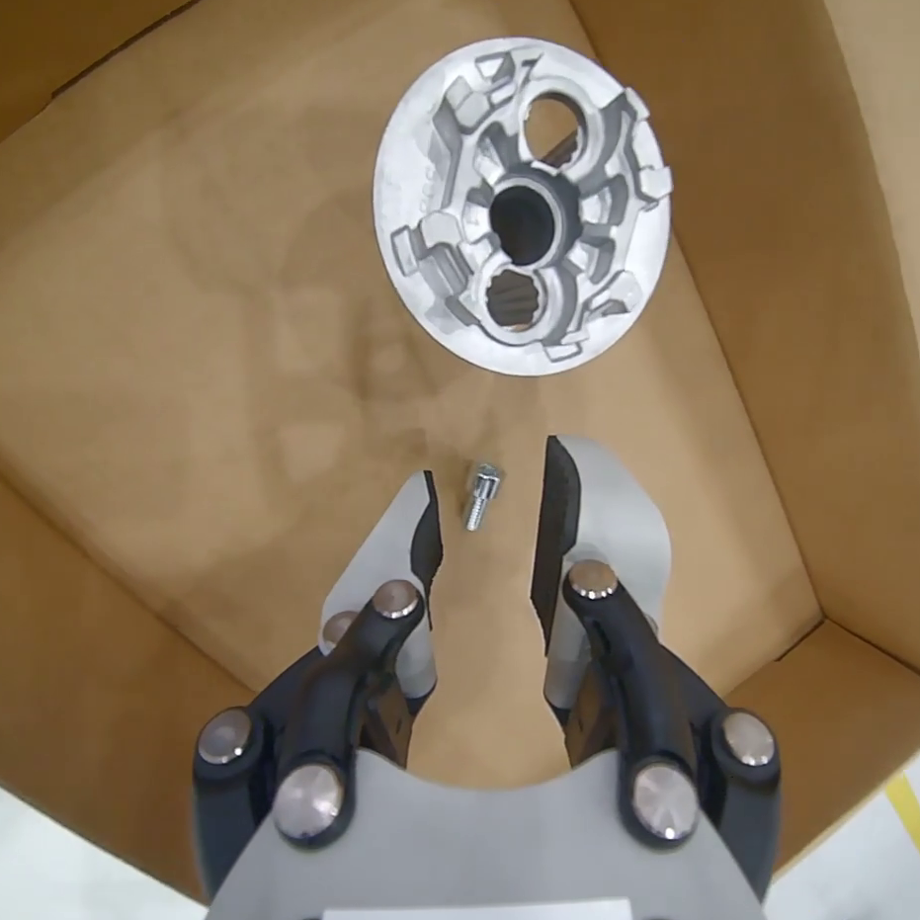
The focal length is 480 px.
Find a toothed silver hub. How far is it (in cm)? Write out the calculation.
Position in the image: (521, 259)
Opposite edges: (511, 373), (531, 39)
Apparent size = √((531 - 511)² + (373 - 39)²) = 335 px
Real size ≈ 5.7 cm
Distance = focal length · real size / apparent size = 480 · 5.7 / 335 = 8.2 cm
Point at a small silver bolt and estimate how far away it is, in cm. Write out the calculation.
Position in the image: (486, 476)
Opposite edges: (465, 525), (492, 465)
Apparent size = √((492 - 465)² + (525 - 465)²) = 66 px
Real size ≈ 2.2 cm
Distance = focal length · real size / apparent size = 480 · 2.2 / 66 = 16.0 cm
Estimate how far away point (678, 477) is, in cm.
18.2
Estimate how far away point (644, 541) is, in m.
0.096
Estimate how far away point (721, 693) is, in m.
0.230
